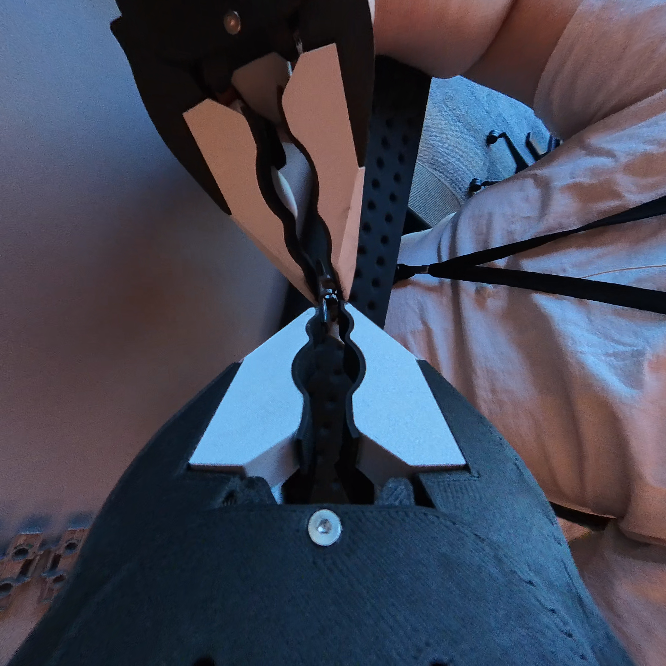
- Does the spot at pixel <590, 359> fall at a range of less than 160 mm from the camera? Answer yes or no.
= no
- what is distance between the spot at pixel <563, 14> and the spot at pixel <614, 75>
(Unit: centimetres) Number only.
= 6.6
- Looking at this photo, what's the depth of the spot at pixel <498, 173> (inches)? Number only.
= 66.8
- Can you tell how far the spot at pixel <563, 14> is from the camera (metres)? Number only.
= 0.231
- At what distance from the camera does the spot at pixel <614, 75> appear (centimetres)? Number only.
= 22.9
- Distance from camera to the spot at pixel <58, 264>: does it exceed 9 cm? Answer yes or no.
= yes
